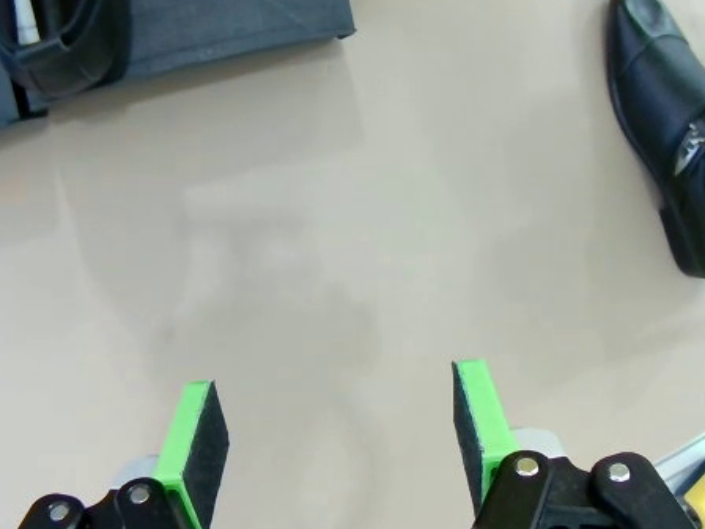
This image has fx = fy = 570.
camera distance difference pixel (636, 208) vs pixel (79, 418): 8 centimeters
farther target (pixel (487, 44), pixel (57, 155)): pixel (487, 44)
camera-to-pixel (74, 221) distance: 37 centimeters
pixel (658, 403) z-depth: 45 centimeters
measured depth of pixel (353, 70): 40 centimeters
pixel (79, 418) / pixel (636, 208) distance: 47 centimeters
